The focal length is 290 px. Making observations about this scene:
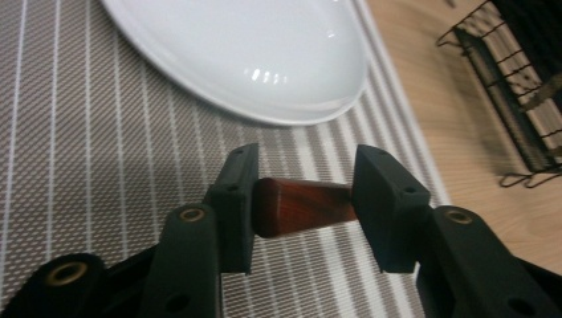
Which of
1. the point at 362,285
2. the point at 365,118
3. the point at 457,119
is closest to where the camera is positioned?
the point at 362,285

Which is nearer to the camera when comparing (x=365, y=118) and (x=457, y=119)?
(x=365, y=118)

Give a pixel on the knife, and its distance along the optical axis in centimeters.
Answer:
[301,207], 9.5 centimeters

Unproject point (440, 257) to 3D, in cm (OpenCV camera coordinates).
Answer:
(3.5, 2.1, 6.2)

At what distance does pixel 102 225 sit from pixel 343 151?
0.504 ft

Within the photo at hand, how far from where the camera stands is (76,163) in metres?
0.123

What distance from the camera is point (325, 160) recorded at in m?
0.196

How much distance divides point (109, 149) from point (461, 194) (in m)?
0.283

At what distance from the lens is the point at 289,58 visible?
21.8cm

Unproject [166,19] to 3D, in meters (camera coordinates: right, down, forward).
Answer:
(-0.070, -0.085, 0.174)

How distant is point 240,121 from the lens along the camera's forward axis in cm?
17.5

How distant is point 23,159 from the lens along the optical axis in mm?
114

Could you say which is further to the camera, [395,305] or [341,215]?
[395,305]

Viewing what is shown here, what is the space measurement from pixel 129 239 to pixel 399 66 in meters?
0.296

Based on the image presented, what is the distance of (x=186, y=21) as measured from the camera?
0.182m

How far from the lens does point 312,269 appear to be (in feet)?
0.519

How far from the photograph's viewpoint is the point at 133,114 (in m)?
0.144
